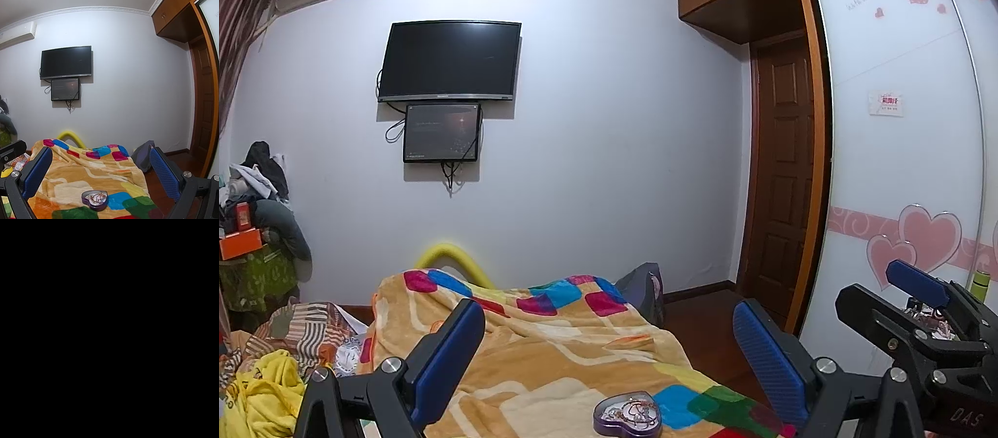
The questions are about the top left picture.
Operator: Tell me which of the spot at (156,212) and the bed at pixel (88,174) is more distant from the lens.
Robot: I'd go with the bed at pixel (88,174).
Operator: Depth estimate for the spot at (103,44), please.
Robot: The depth is 1.60 metres.
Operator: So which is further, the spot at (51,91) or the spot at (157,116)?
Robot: The spot at (157,116).
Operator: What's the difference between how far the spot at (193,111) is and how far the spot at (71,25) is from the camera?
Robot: 0.28 metres more distance.
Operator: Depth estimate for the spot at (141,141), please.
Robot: Somewhere near 1.76 metres.
